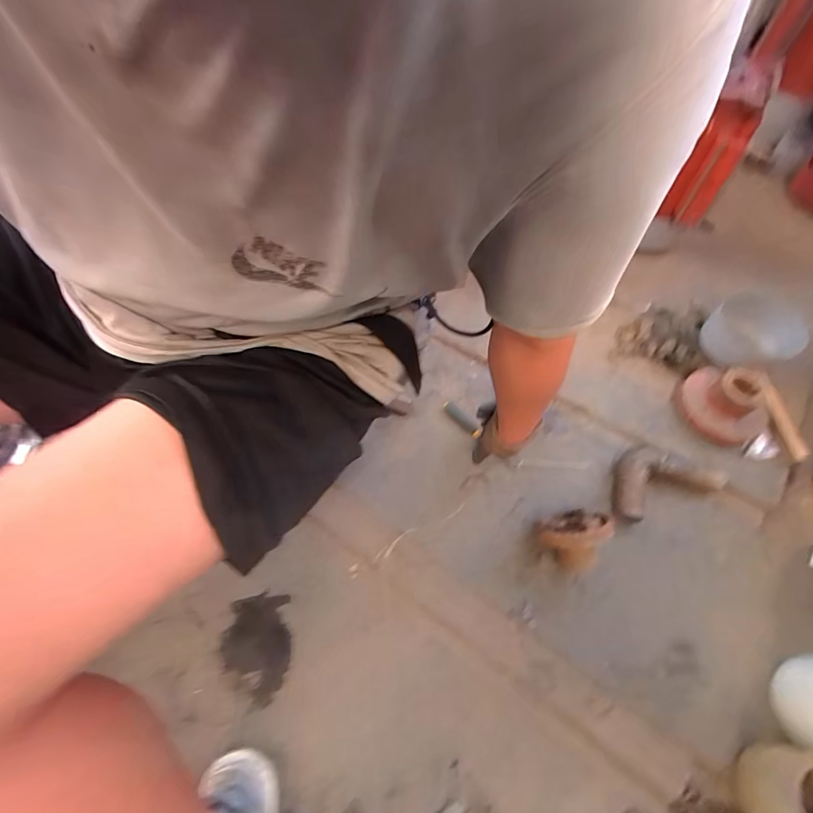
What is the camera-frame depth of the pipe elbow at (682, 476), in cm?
78.8
